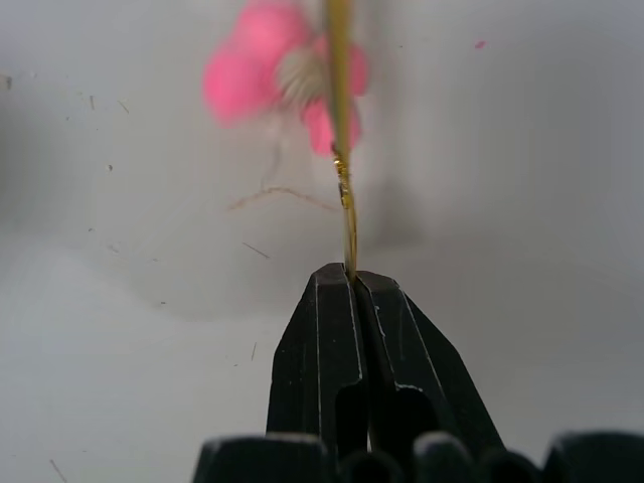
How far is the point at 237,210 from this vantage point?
0.127 metres

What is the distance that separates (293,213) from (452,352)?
0.238 feet

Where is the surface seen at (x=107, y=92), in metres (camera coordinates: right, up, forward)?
(-0.066, 0.047, 0.125)

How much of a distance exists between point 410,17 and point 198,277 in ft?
0.349

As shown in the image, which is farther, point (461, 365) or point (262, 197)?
point (262, 197)

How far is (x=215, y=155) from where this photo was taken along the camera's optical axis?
12.6 centimetres

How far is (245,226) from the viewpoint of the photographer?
0.128 m

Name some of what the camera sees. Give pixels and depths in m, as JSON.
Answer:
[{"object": "pink blossom", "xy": [273, 74], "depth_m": 0.116}]

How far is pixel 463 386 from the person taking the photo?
0.207 feet

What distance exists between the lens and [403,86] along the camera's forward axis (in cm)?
12.5

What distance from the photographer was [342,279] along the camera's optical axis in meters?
0.081

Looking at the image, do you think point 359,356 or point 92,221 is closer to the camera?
point 359,356

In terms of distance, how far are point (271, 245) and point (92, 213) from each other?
5.8 centimetres

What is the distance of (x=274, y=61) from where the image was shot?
114 millimetres

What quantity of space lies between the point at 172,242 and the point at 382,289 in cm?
7.8

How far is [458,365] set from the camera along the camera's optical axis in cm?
6.6

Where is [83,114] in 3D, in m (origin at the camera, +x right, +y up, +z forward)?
(-0.074, 0.040, 0.125)
